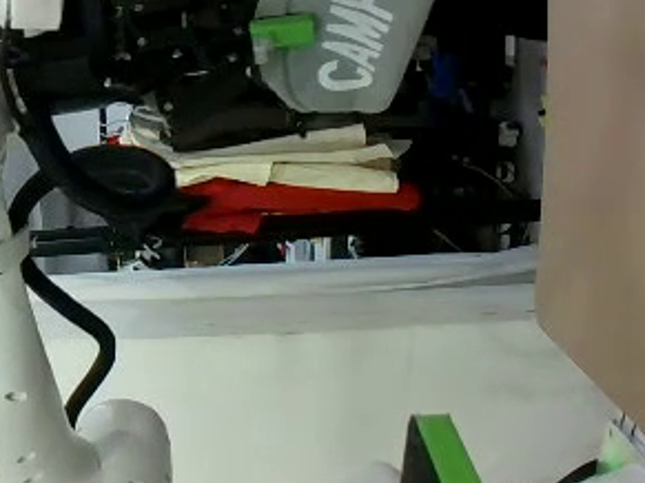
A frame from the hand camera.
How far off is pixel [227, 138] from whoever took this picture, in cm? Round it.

188

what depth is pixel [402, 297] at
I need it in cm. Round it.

213

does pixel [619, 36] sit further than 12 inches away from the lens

yes

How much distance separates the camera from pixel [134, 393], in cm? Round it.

184

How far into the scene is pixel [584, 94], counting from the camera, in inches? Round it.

32

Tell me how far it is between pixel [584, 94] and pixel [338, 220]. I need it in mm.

1311

